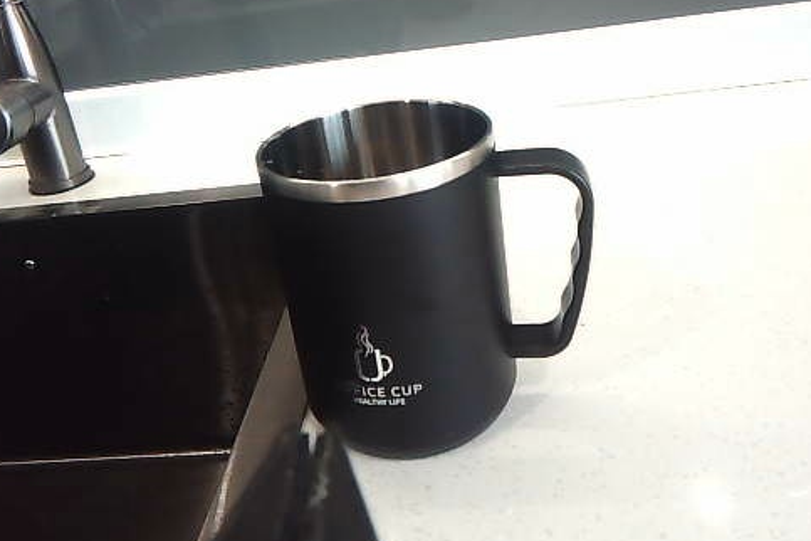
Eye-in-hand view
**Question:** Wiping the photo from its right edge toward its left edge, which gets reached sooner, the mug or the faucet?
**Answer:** the mug

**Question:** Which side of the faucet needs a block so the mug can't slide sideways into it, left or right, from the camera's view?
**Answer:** right

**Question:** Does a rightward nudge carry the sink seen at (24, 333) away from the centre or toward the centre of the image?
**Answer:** toward the centre

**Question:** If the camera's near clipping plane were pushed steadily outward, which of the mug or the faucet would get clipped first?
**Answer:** the mug

